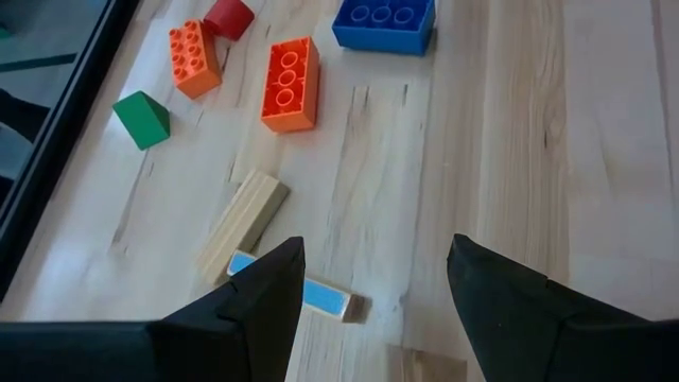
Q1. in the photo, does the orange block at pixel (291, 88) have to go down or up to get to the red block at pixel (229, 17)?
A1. up

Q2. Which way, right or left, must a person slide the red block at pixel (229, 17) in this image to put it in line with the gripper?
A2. right

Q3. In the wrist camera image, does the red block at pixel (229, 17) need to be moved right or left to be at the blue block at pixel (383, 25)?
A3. right

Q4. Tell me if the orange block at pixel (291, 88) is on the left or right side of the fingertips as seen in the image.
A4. left

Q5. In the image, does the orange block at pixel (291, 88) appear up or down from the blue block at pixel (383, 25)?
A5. down

